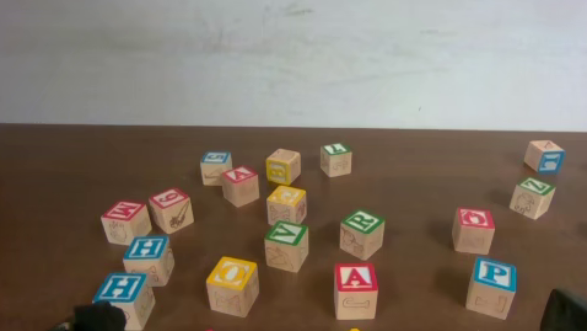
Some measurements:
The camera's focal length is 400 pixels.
Prompt: I'd like to know how much farther pixel (107,94) is than pixel (38,270) from where the camera is. Round it.
Response: Pixel (107,94) sits 27 centimetres further back.

Prompt: I'd like to know how much farther pixel (499,126) is than pixel (549,227) from where the camera is. Round it.
Response: Pixel (499,126) sits 21 centimetres further back.

Prompt: I'd like to know how much farther pixel (140,201) is than pixel (174,309) from where the camera is. Round it.
Response: Pixel (140,201) sits 14 centimetres further back.

